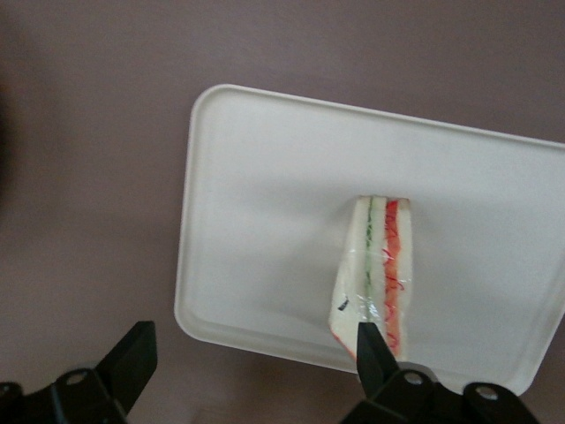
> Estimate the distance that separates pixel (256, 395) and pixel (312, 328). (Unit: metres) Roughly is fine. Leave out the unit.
0.11
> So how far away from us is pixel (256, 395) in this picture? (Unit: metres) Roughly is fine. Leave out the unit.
0.40
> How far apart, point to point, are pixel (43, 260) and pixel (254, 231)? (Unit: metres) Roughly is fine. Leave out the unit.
0.25
